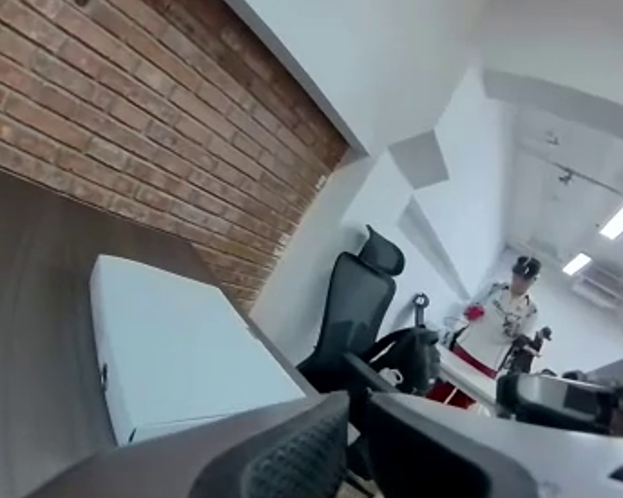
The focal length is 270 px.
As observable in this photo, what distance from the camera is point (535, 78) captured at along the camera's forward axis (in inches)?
36.05

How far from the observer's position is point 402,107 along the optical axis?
3.745 ft

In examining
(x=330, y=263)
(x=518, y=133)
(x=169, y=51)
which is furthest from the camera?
(x=518, y=133)

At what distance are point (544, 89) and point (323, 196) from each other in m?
1.226

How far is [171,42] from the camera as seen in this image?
0.657 meters

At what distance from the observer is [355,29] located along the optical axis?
0.829m

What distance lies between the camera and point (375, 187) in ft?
3.996

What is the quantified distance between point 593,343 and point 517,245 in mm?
2755

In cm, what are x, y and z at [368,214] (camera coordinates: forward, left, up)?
(126.1, -26.5, 16.4)

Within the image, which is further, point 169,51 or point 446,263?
point 446,263

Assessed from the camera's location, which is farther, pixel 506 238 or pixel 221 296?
pixel 506 238

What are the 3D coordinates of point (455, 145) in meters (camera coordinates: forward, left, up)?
(1.216, -0.711, 0.537)

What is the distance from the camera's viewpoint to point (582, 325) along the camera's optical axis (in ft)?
12.770

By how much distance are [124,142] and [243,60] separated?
0.443 metres

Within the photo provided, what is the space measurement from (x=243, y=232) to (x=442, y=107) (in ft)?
3.280

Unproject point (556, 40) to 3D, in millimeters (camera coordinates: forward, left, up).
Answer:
(868, -1205, 1126)

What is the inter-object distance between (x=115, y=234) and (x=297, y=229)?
774 mm

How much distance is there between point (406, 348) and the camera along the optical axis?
0.917 m

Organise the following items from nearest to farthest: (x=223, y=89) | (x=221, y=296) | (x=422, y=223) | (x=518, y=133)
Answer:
(x=221, y=296)
(x=223, y=89)
(x=422, y=223)
(x=518, y=133)

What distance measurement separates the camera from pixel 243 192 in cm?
104.0

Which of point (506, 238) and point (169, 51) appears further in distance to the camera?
point (506, 238)

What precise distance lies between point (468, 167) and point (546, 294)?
15.864ft

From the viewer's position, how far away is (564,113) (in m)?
0.945
